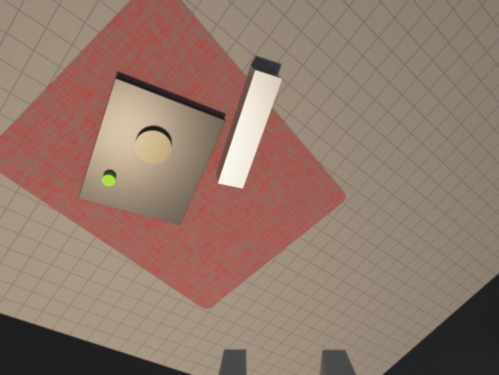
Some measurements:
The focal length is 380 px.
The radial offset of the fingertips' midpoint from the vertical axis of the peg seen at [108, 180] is 0.120 m.
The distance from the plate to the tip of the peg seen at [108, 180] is 0.007 m.
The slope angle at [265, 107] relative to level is 0 deg.
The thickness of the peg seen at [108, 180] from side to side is 0.012 m.
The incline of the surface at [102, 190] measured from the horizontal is 0 deg.
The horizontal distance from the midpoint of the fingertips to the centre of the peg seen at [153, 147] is 0.064 m.
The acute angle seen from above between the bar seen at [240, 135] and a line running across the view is 71 deg.
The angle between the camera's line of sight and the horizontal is 59 deg.
